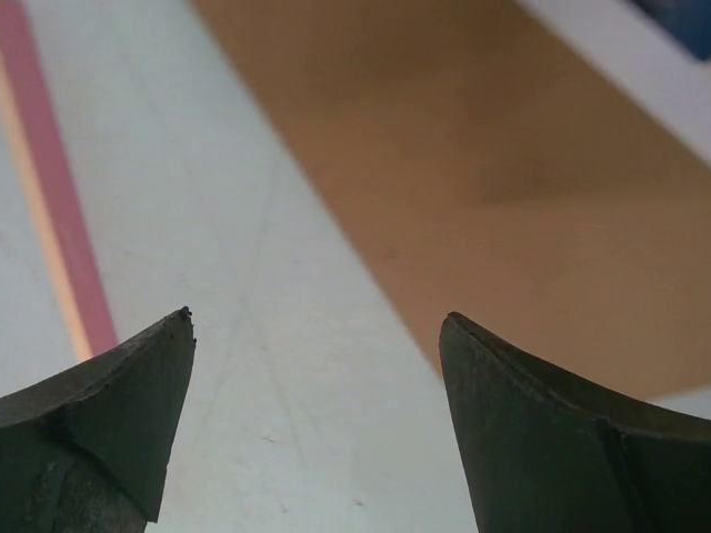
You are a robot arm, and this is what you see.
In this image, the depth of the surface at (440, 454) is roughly 24 centimetres.
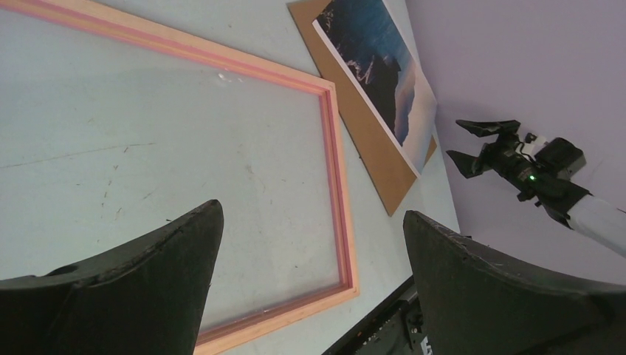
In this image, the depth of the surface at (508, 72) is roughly 74 centimetres.
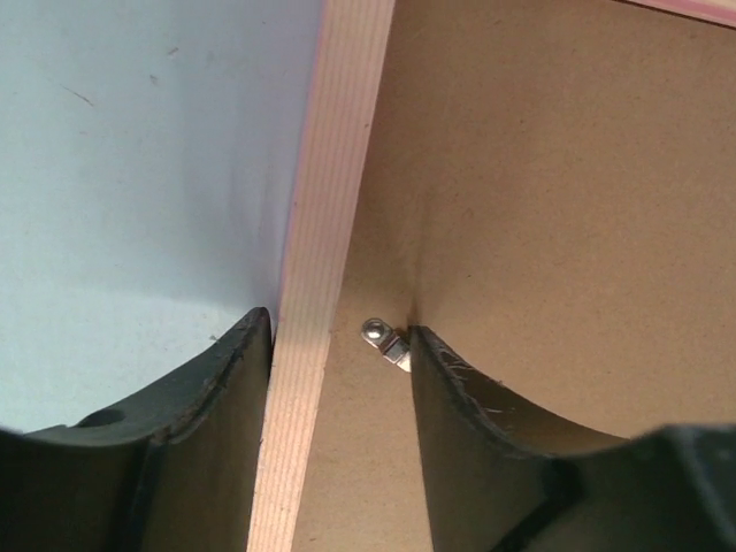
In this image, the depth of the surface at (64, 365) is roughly 15 centimetres.
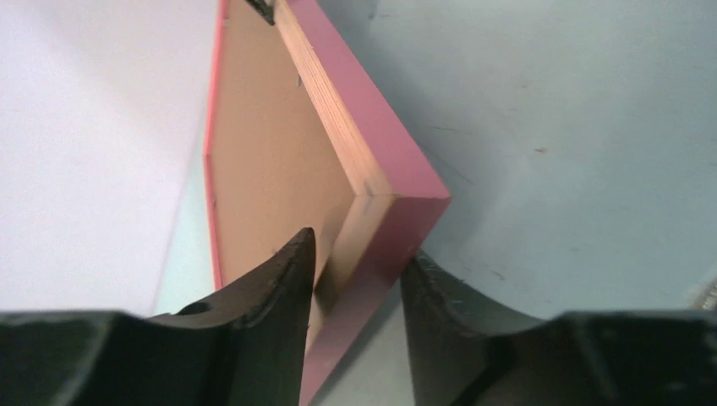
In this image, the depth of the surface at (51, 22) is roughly 53 centimetres.
